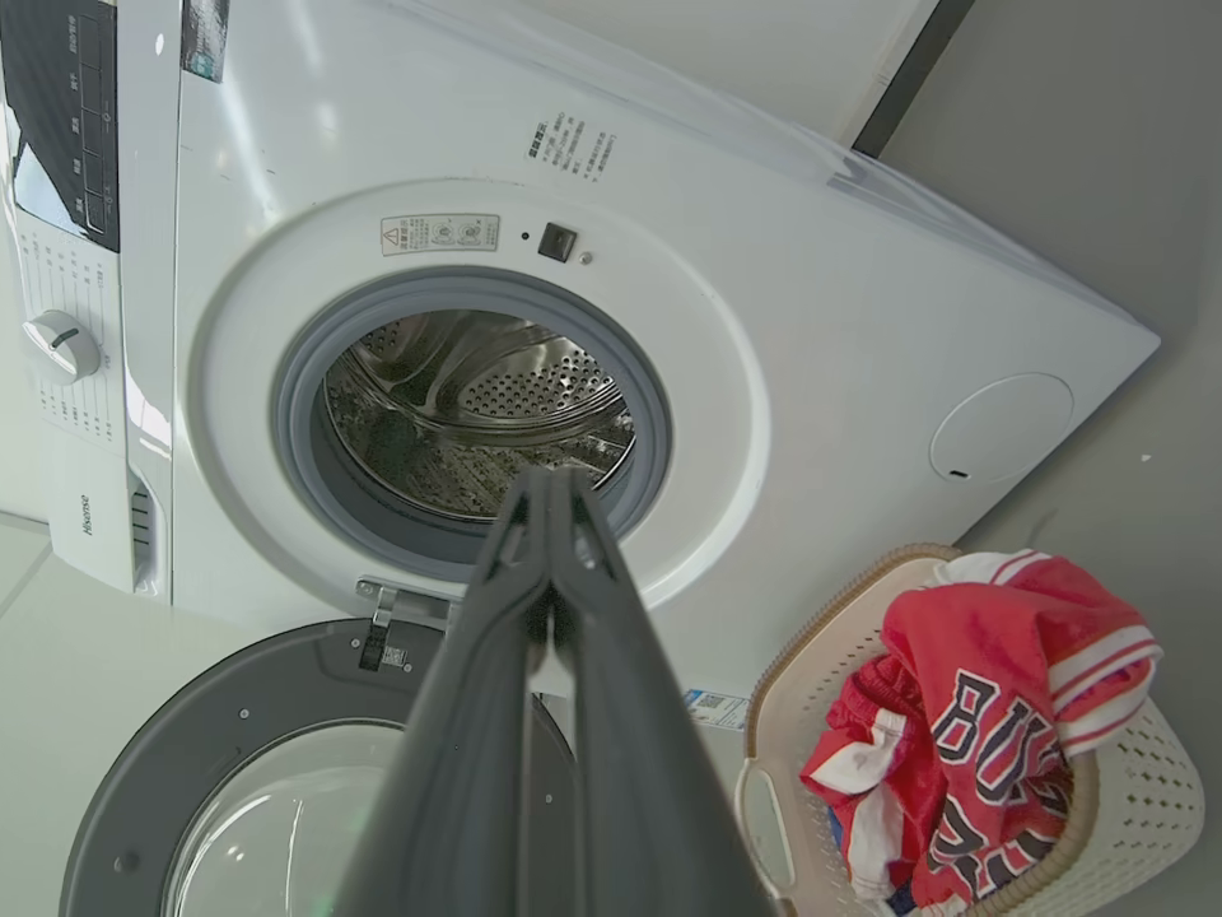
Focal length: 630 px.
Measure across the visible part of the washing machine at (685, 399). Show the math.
Physical span ~ 91.4 cm
Endpoints: (43, 460), (1145, 357)
Span in pixels = sqrt((1145 - 43)**2 + (460 - 357)**2) = 1107 px
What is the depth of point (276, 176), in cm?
38.4
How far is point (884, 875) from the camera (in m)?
0.493
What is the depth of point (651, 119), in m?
0.362
